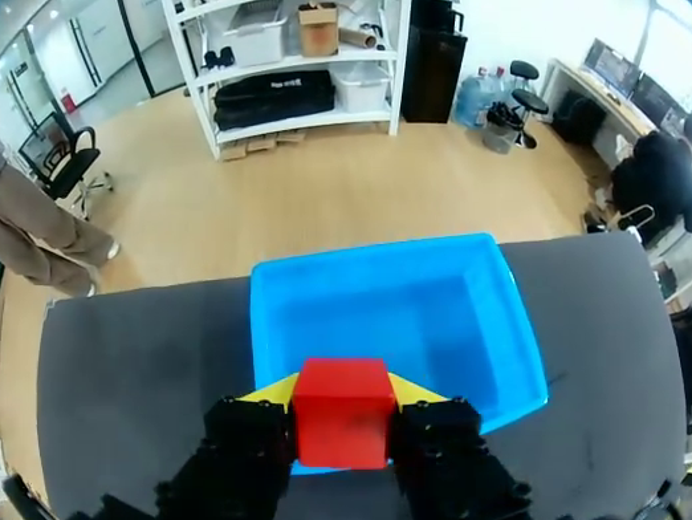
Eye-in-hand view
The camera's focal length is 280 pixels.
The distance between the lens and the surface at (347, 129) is 63.8 inches.
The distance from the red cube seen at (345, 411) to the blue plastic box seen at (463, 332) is 8.6 inches.
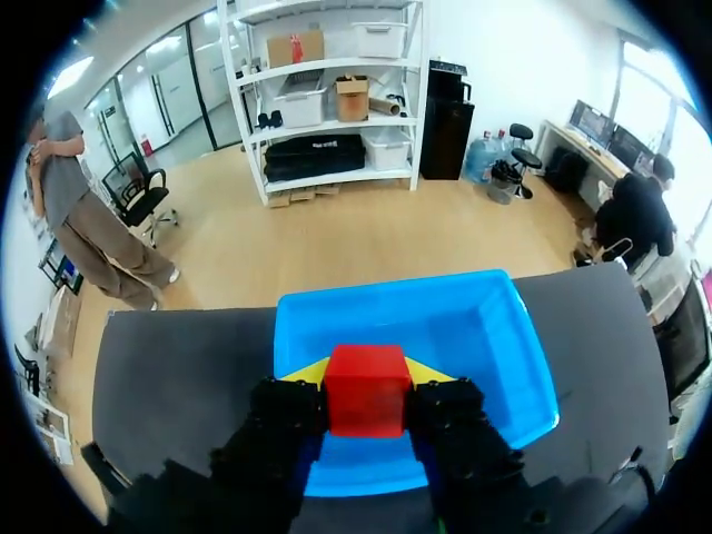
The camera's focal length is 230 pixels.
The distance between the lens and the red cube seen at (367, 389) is 3.3 inches.
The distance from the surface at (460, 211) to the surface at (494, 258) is 17.0 inches.
